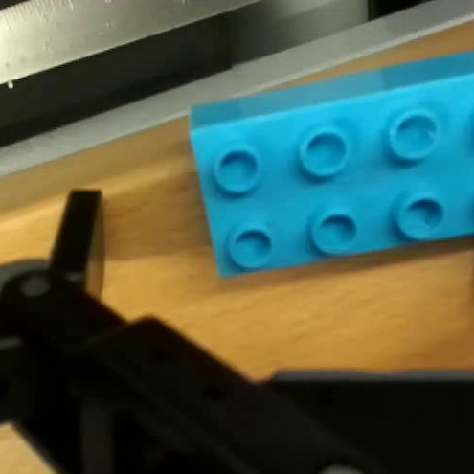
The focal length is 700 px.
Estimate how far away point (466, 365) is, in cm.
17.2
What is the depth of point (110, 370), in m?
0.088
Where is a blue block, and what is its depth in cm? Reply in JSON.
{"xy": [375, 174], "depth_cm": 13.4}
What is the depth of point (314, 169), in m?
0.131
